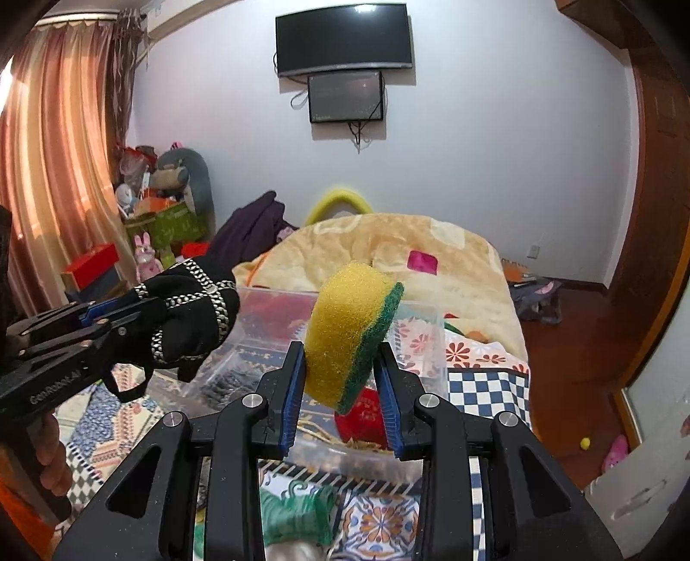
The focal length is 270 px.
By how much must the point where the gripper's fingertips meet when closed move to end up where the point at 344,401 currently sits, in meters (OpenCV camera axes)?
(0.002, 0.014, -0.020)

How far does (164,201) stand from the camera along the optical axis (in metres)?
1.325

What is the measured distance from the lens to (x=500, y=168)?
1203 mm

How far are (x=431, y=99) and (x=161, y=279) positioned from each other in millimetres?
1503

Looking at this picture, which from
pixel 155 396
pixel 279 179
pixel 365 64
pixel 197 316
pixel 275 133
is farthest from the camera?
pixel 279 179

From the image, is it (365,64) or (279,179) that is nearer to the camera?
(365,64)

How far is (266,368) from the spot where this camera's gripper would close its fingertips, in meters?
0.186

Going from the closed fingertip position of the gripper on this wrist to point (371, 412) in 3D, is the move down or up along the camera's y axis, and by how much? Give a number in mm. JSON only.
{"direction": "down", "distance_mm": 71}

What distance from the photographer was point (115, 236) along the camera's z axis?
1.268m

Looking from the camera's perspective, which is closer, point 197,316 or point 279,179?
point 197,316

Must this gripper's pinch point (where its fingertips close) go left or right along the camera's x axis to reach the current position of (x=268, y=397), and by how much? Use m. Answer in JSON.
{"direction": "left", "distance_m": 0.023}

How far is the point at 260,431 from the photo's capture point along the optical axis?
0.066m

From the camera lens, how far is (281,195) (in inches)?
61.88

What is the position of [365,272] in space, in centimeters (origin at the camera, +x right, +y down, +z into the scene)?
(1.1, -0.6, 10.8)

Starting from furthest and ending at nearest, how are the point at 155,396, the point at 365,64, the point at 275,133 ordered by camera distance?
the point at 275,133 → the point at 365,64 → the point at 155,396

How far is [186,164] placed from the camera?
4.624 feet

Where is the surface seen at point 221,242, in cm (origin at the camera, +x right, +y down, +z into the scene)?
(-40.5, -15.5, 86.8)

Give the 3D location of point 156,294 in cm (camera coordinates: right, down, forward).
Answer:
(-12.3, 0.5, 15.2)

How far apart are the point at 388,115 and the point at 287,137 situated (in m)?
0.592

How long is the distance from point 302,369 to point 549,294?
1492 millimetres

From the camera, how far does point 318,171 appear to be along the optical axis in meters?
1.452

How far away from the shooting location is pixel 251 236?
0.863m

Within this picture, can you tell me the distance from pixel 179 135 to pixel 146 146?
10.28 inches

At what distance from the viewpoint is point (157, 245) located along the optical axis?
1.345 metres

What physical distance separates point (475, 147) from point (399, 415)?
1.563m

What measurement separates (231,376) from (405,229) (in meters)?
0.634

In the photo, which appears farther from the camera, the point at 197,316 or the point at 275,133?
the point at 275,133
